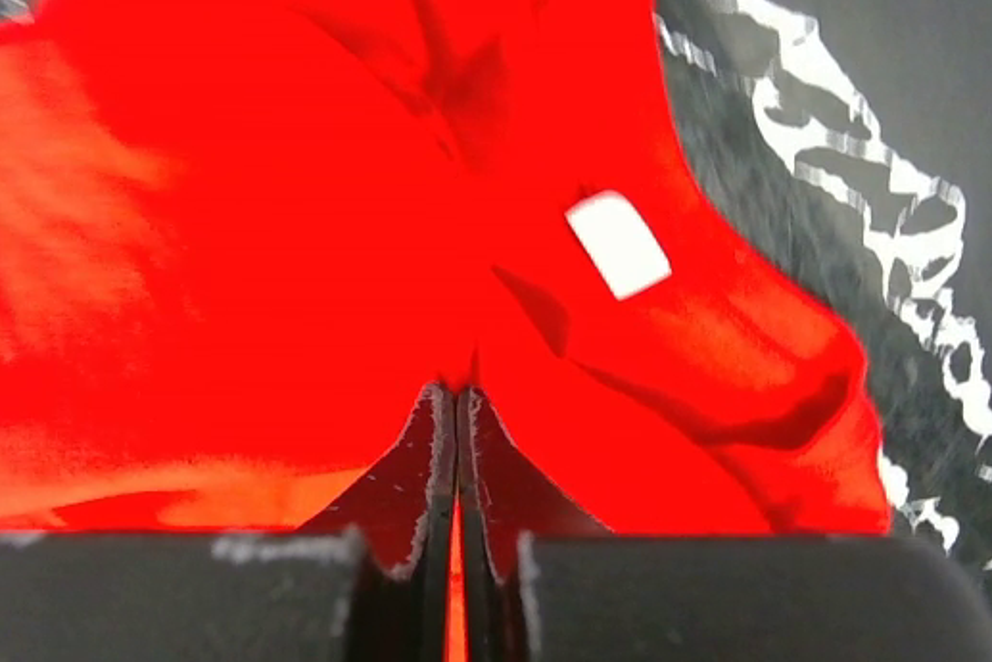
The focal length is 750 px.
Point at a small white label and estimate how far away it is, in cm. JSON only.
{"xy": [630, 260], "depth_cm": 20.1}
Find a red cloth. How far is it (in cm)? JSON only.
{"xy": [279, 150], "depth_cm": 20.1}
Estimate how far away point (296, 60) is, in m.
0.194
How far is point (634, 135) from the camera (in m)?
0.202
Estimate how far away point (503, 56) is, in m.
0.192
